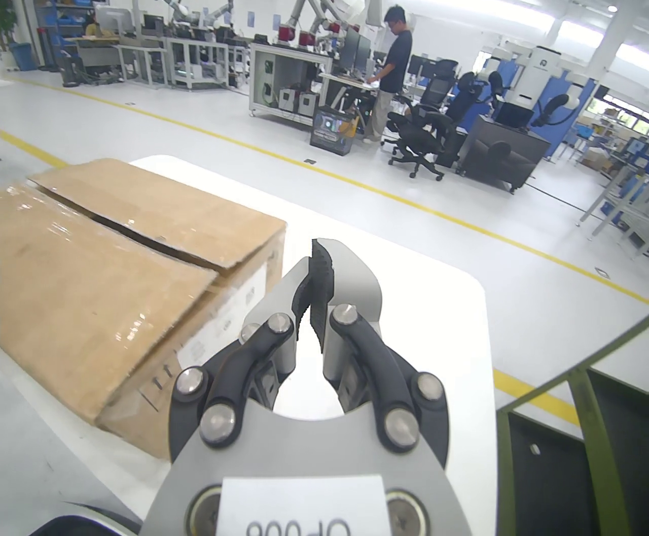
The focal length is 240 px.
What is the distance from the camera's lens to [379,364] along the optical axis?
7.3 cm

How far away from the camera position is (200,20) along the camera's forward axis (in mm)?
4079

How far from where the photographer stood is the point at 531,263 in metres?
1.966

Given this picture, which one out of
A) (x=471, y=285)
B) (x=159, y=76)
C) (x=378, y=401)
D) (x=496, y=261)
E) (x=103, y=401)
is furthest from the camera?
(x=159, y=76)

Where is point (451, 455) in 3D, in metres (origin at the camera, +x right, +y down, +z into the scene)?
(0.175, 0.239, 0.292)

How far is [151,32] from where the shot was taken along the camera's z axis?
3968 millimetres

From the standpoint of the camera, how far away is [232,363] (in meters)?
0.073

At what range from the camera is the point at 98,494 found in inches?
8.67

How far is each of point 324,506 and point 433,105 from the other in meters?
4.026

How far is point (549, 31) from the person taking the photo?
370.8 cm

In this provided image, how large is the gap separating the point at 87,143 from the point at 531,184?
5.776 m

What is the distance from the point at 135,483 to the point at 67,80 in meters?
6.223

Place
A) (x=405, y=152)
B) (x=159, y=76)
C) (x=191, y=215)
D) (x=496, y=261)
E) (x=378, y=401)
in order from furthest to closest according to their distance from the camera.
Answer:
(x=159, y=76), (x=405, y=152), (x=496, y=261), (x=191, y=215), (x=378, y=401)

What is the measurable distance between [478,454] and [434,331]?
0.183 metres

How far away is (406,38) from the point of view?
8.991 feet

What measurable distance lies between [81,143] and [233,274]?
10.149 ft

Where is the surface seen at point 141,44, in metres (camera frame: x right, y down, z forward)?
(-3.056, -3.954, 3.956)

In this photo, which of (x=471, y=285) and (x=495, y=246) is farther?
(x=495, y=246)

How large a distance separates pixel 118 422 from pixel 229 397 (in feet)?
0.529

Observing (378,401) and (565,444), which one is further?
(565,444)

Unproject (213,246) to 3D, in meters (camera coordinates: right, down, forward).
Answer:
(-0.103, -0.019, 0.248)

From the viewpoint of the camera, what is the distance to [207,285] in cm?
21.4

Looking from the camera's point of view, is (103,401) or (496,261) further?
(496,261)
